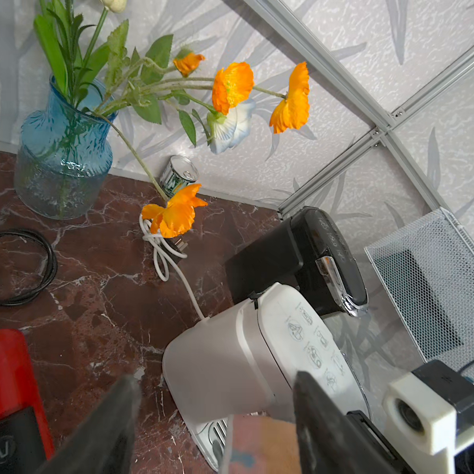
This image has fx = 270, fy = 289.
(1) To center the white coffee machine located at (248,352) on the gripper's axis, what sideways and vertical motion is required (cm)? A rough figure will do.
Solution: It's 4 cm to the right and 17 cm down.
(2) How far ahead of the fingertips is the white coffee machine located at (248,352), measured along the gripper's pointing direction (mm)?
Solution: 157 mm ahead.
